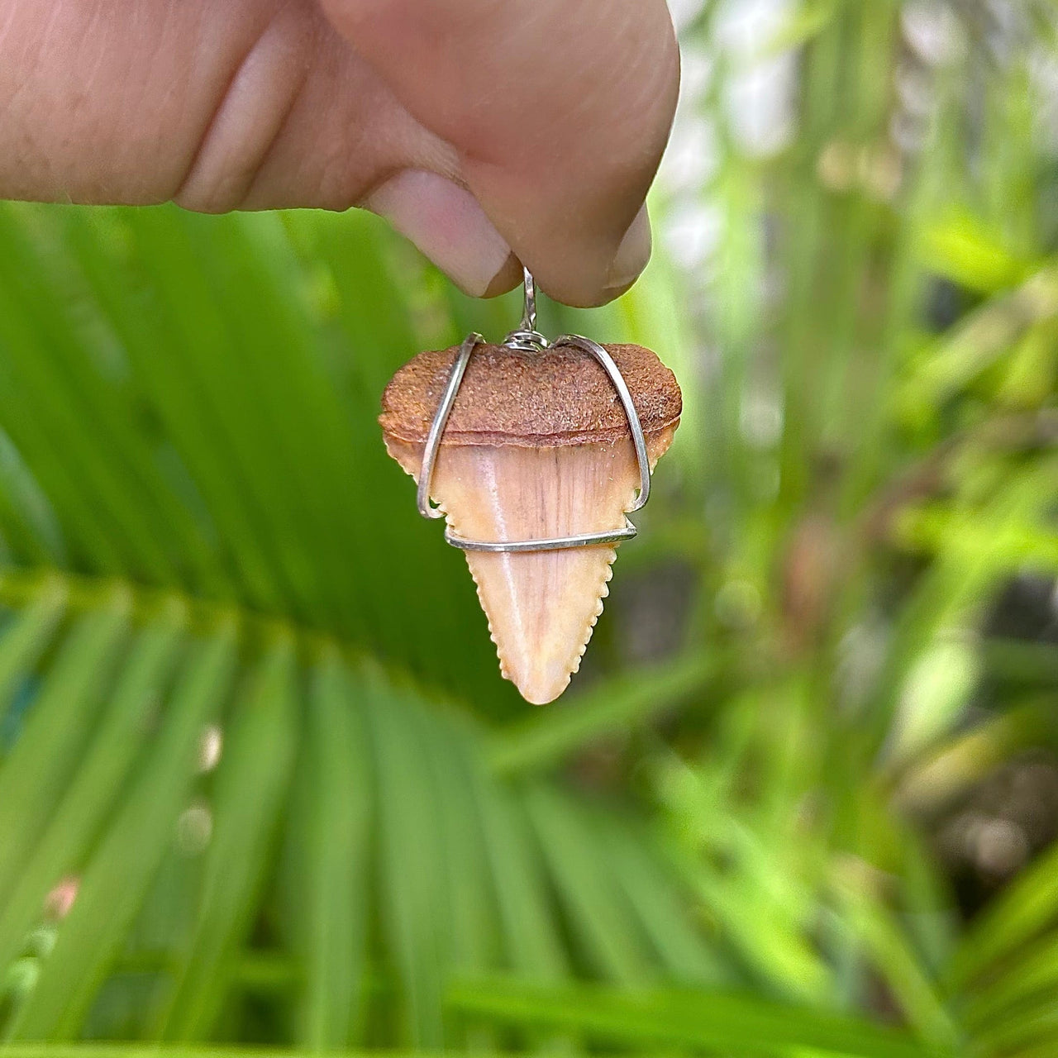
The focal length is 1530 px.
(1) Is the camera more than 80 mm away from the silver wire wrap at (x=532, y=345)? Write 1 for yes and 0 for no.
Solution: 1
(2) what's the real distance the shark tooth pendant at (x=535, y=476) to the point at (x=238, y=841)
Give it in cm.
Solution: 9.0
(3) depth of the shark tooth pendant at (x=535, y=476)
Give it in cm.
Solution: 13.8
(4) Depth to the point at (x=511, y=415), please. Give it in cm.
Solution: 13.6
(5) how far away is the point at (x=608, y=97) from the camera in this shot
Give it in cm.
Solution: 11.6
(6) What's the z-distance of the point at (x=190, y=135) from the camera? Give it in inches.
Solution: 5.0
